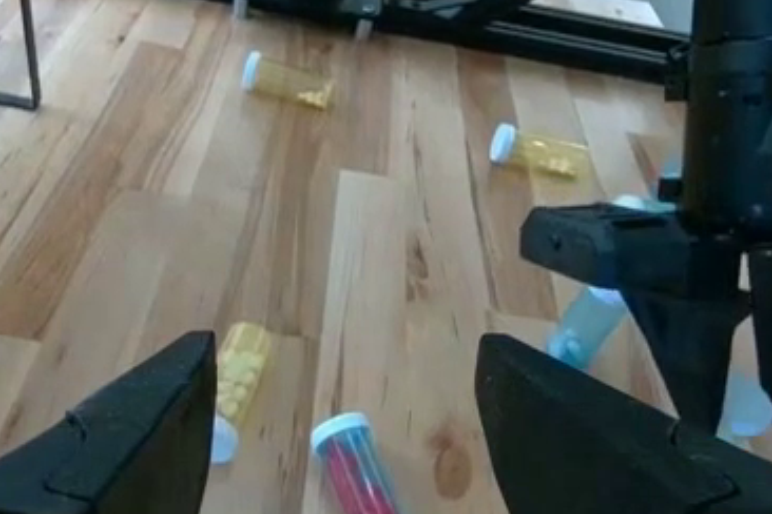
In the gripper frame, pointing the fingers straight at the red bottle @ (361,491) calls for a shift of 1.5 cm right and 13.0 cm down.
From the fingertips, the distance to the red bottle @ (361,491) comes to 18.3 cm.
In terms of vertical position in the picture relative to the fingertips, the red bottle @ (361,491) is further down.
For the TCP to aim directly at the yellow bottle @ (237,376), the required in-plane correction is 3.9 cm left and 11.1 cm down.
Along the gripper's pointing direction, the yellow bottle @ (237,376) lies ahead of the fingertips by 18.5 cm.
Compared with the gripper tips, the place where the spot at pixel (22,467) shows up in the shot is lower.
